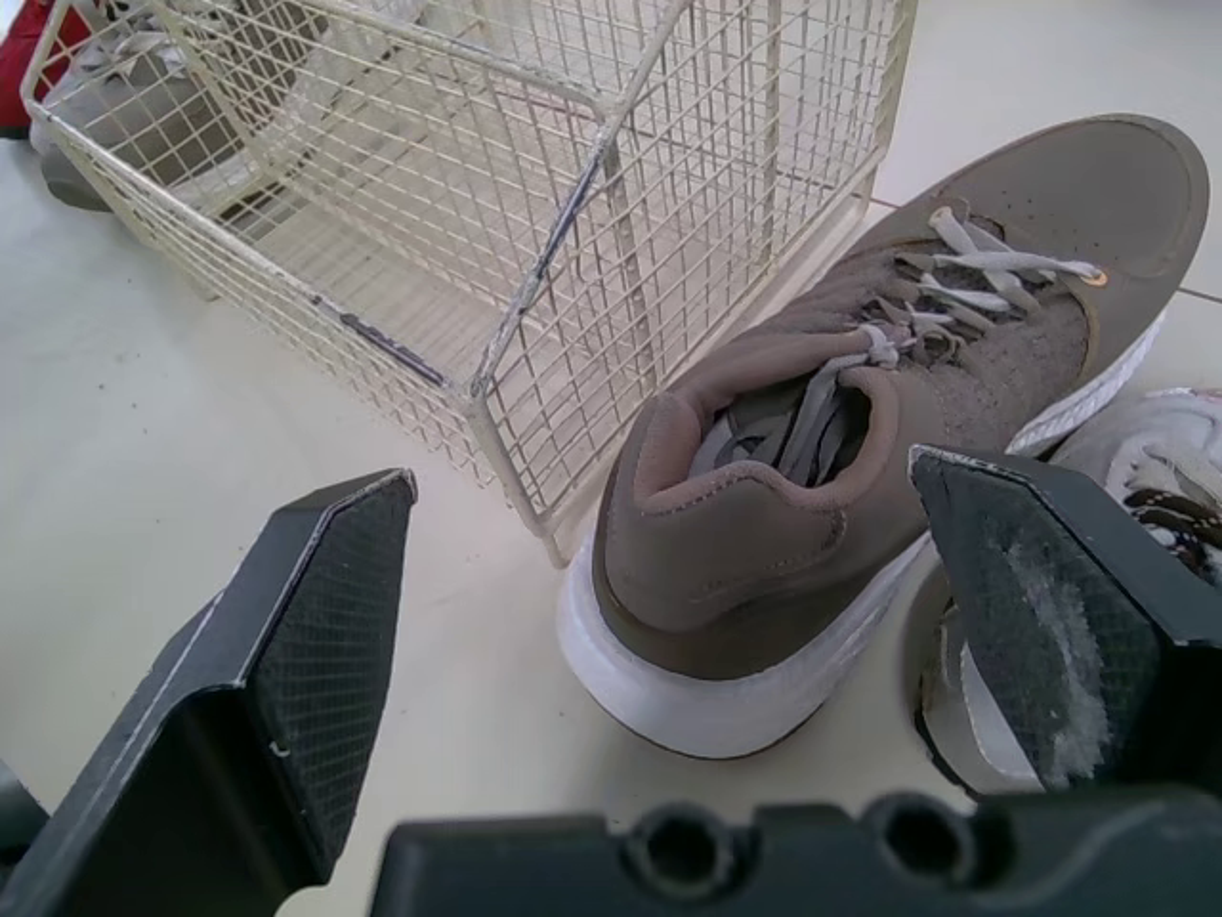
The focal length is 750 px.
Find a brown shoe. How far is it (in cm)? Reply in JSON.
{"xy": [995, 310], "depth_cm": 18.4}
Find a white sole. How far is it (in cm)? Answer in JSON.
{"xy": [701, 707], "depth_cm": 17.8}
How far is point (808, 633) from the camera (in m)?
0.163
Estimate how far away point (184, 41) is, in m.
0.346
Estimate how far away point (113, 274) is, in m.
0.390
